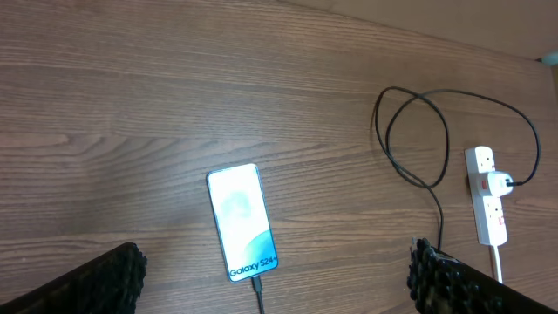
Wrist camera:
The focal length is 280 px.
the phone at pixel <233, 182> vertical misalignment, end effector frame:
Down: 14 cm.
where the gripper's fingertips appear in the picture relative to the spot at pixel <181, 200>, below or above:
Below.
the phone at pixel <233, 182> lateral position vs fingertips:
Left: 7 cm.
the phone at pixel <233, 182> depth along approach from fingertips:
28 cm.
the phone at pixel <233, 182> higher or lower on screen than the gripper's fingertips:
Higher.
